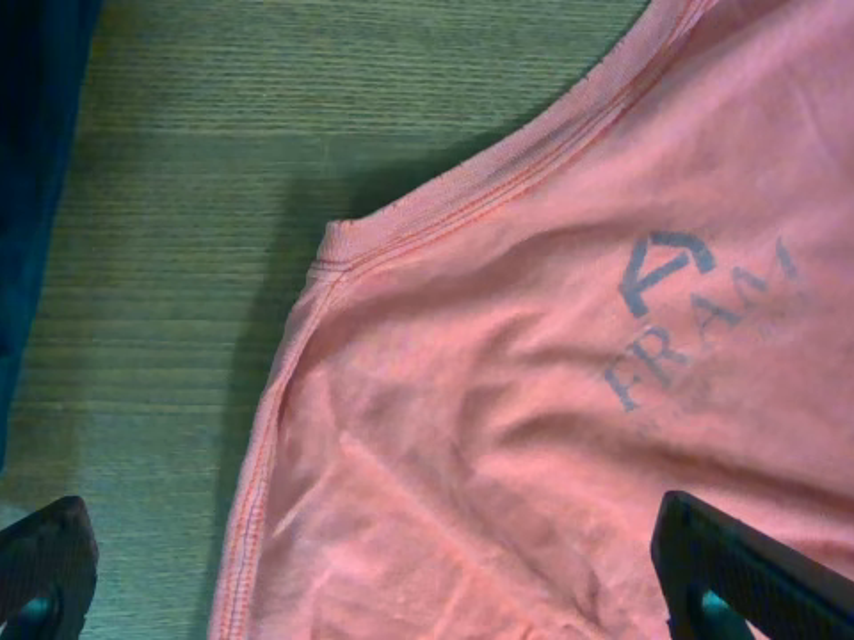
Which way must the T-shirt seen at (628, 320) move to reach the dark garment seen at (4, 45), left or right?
left
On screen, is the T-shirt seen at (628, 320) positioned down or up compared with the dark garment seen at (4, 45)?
down
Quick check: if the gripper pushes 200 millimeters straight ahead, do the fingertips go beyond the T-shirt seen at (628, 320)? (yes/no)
yes
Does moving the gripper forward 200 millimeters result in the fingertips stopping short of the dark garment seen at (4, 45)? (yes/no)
no
